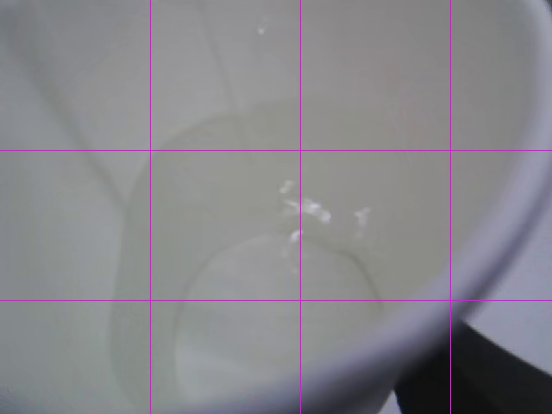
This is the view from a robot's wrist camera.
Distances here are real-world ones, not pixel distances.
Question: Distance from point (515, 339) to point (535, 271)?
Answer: 2 inches.

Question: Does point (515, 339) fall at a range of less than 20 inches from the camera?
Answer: Yes.

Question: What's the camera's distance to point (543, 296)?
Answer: 11 inches.

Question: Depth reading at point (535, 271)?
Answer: 12 inches.

